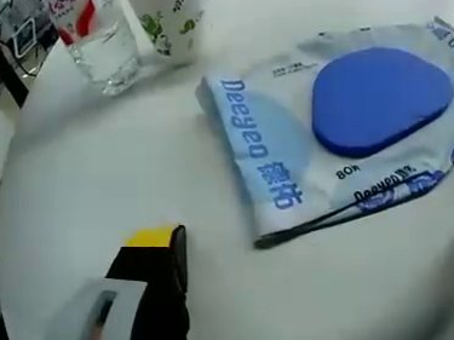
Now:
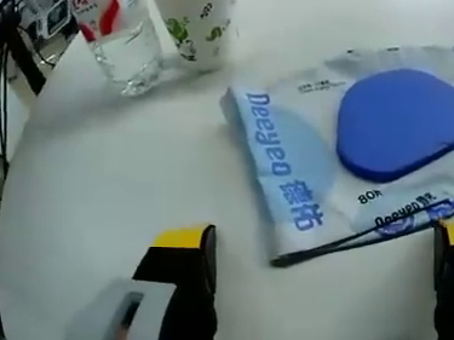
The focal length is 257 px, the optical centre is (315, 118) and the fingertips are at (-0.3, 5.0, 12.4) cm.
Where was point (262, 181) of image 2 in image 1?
[239, 164]
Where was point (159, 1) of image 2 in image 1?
out of view
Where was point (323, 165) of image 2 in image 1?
[300, 144]
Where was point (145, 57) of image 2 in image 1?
[123, 55]
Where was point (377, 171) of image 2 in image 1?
[353, 147]
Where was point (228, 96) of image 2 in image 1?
[203, 85]
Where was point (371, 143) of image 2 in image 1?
[346, 120]
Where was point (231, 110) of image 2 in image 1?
[207, 99]
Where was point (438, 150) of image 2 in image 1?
[415, 123]
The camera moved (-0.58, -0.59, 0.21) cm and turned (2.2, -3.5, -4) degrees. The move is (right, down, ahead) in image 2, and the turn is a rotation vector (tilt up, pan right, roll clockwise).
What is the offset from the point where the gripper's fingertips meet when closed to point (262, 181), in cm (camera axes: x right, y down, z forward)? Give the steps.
In image 1: (239, 164)
Lens distortion: too large to triangulate
Depth by eye ≈ 12.4 cm
Right of the camera = (x - centre x) · depth / focal length = (262 - 315) · 12.4 / 257 = -2.6 cm
Down from the camera = (y - centre y) · depth / focal length = (181 - 118) · 12.4 / 257 = 3.0 cm
From the fingertips = (right, down, depth) - fingertips = (-2.6, 3.0, 12.4) - (-0.3, 5.0, 12.4) = (-2.3, -2.0, 0.0) cm
Would closing now pinch that exact spot? no
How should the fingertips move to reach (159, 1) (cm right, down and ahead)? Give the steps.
In image 1: out of view, so can't triangulate
Depth by eye ≈ 14.1 cm
Right of the camera ≈ -10.9 cm
Down from the camera ≈ -8.2 cm
From the fingertips = (right, down, depth) - fingertips = (-10.9, -8.2, 14.1) - (-0.3, 5.0, 12.4) = (-10.6, -13.2, 1.7) cm
Would closing now pinch that exact spot? no
